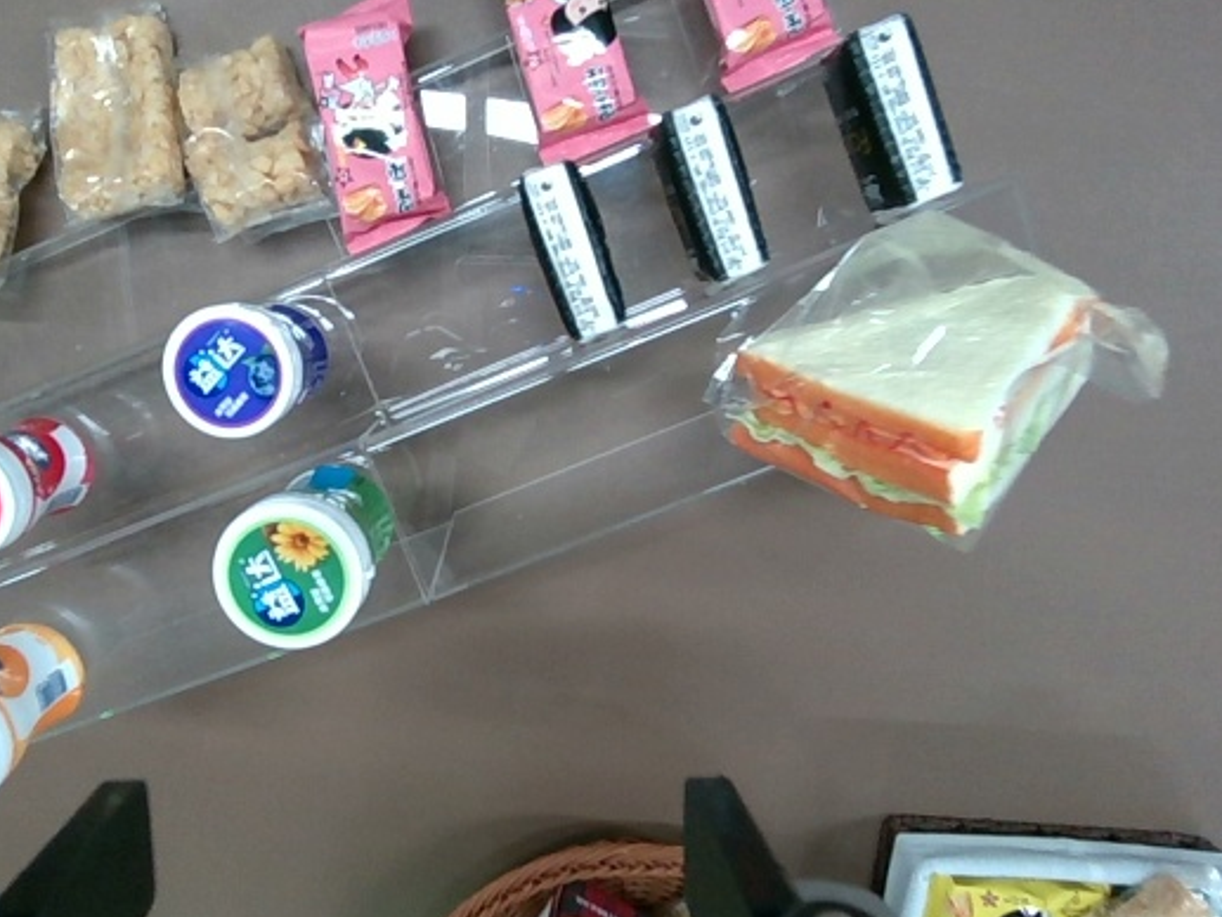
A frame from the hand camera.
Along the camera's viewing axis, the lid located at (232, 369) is 37.1 cm out.
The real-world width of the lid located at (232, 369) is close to 5.7 cm.
